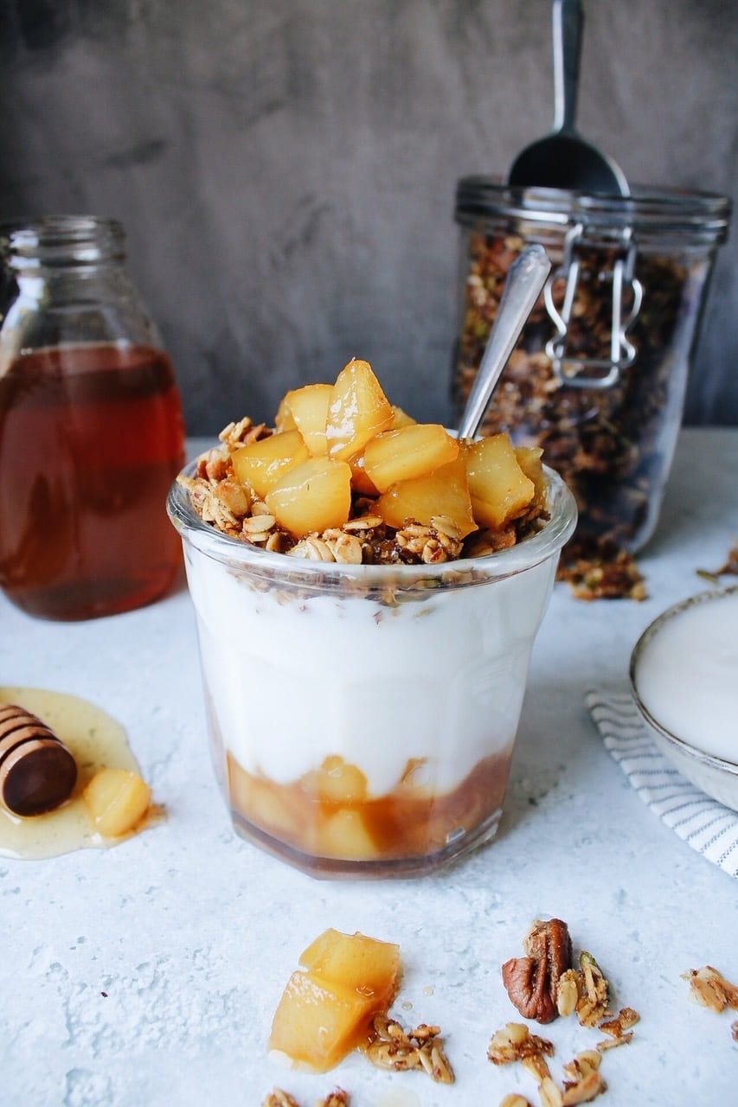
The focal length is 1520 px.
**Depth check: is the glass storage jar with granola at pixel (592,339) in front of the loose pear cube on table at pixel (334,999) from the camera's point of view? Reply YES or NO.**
NO

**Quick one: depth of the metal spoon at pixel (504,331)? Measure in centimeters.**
around 39.9 cm

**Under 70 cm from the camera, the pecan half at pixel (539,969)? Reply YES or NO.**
YES

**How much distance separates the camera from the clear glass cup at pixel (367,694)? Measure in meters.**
around 0.347 m

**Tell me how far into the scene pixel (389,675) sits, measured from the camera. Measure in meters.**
around 0.345 m

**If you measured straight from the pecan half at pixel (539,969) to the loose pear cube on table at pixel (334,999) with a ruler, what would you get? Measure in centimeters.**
around 4.7 cm

